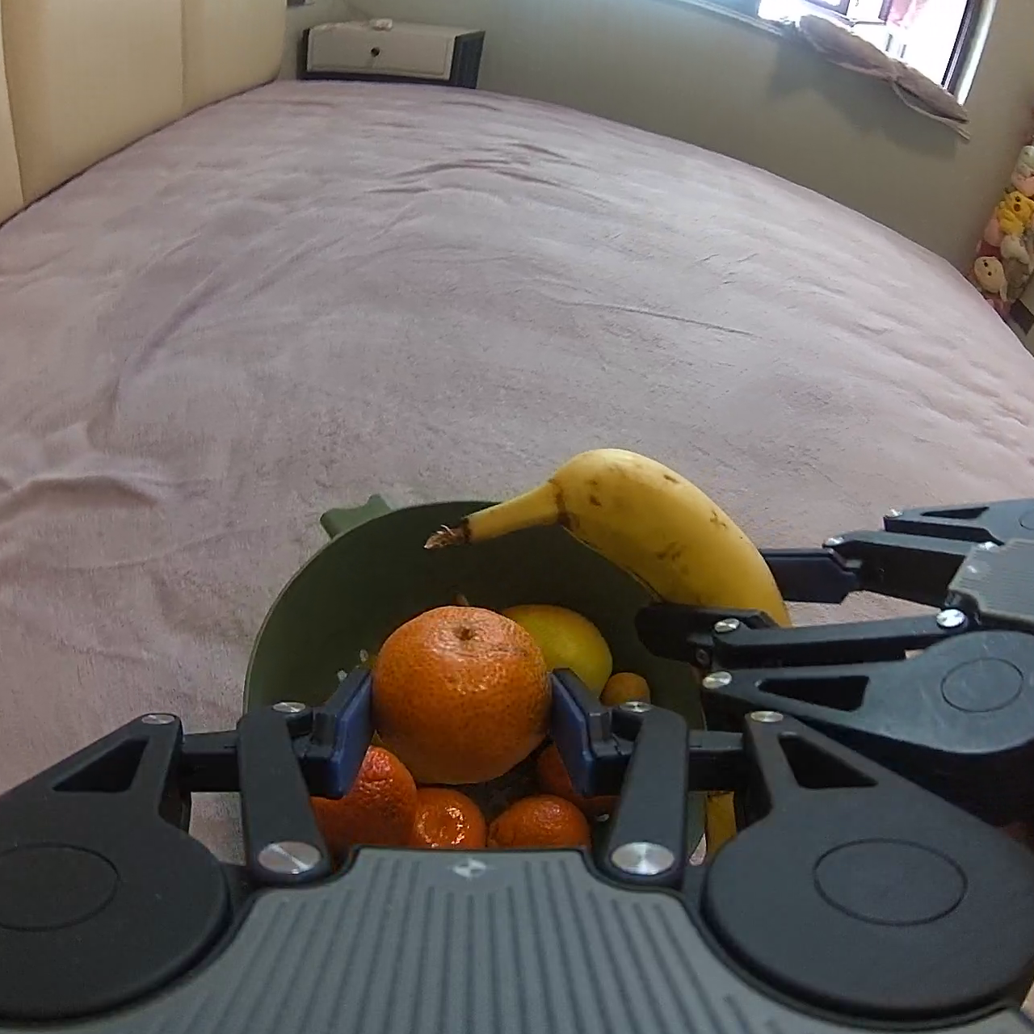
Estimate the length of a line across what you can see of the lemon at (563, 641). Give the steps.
Real size ≈ 5.9 cm
Opposite edges: (504, 609), (612, 667)
Apparent size = √((612 - 504)² + (667 - 609)²) = 123 px
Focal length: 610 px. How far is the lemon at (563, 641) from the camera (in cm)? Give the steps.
Distance = focal length × real size / apparent size = 610 × 5.9 / 123 = 29.3 cm
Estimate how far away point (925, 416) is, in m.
0.55
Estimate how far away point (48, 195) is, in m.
0.67
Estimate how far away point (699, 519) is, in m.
0.18
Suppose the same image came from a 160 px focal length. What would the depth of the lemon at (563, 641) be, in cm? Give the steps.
Distance = focal length × real size / apparent size = 160 × 5.9 / 123 = 7.7 cm
